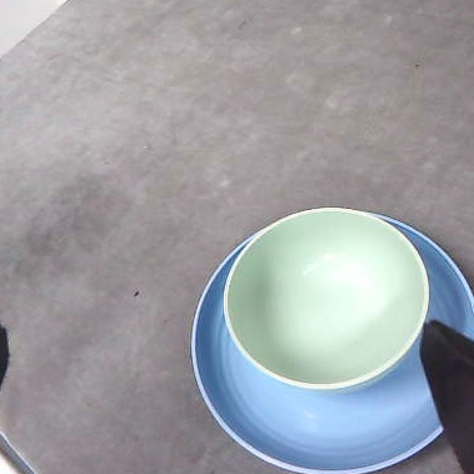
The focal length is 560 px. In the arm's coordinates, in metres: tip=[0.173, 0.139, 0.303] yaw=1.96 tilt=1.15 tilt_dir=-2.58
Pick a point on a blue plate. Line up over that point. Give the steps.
Blue plate: at (317, 432)
Spot straight below the gripper: below the image
Error right in the image ≈ -0.027 m
Error up in the image ≈ 0.085 m
Image right, in the arm's axes = (cos(yaw), sin(yaw)) = (cos(1.96), sin(1.96)) = (-0.379, 0.925)
Image up, in the arm's axes = (-sin(yaw), cos(yaw)) = (-0.925, -0.379)
Move = error right × image right + error up × image up = -0.027 × (-0.379, 0.925) + 0.085 × (-0.925, -0.379) = (-0.068, -0.057) m
Target = tip + move = (0.173, 0.139) + (-0.068, -0.057) = (0.105, 0.082) m
Length of the move = √((-0.068)² + (-0.057)²) = 0.089 m
Lined up already (within 0.02 m)? 0.089 ≥ 0.02, so no
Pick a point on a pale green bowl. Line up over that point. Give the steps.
Pale green bowl: at (327, 290)
Spot straight below the gripper: below the image
Error right in the image ≈ -0.005 m
Error up in the image ≈ 0.183 m
Image right, in the arm's axes = (cos(yaw), sin(yaw)) = (cos(1.96), sin(1.96)) = (-0.379, 0.925)
Image up, in the arm's axes = (-sin(yaw), cos(yaw)) = (-0.925, -0.379)
Move = error right × image right + error up × image up = -0.005 × (-0.379, 0.925) + 0.183 × (-0.925, -0.379) = (-0.167, -0.074) m
Target = tip + move = (0.173, 0.139) + (-0.167, -0.074) = (0.006, 0.065) m
Length of the move = √((-0.167)² + (-0.074)²) = 0.183 m
Lined up already (within 0.02 m)? 0.183 ≥ 0.02, so no
